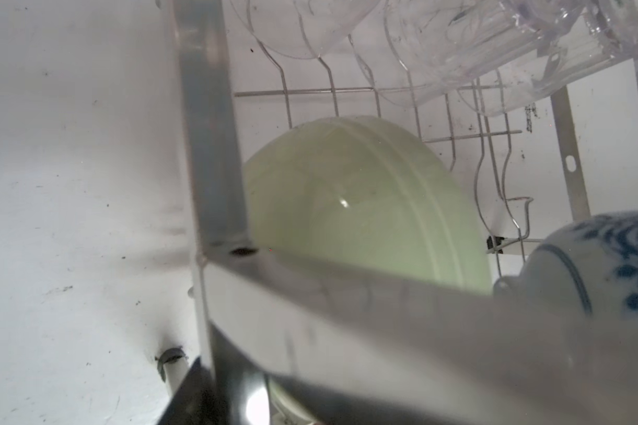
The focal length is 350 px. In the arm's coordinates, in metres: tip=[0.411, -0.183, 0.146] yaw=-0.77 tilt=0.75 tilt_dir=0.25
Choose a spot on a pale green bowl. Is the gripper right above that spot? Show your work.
Pale green bowl: at (354, 195)
Going straight down, the gripper lands at: (171, 290)
Gap right in the picture ≈ 0.024 m
Gap up in the picture ≈ 0.044 m
Picture right, in the arm's axes = (cos(yaw), sin(yaw)) = (cos(-0.77), sin(-0.77)) = (0.718, -0.696)
Picture up, in the arm's axes = (-sin(yaw), cos(yaw)) = (0.696, 0.718)
Move = gap right × picture right + gap up × picture up = 0.024 × (0.718, -0.696) + 0.044 × (0.696, 0.718) = (0.048, 0.015) m
New position = tip + move = (0.411, -0.183) + (0.048, 0.015) = (0.459, -0.168) m
Length of the move = √(0.048² + 0.015²) = 0.050 m
Lined up (within 0.02 m)? 0.050 ≥ 0.02, so no
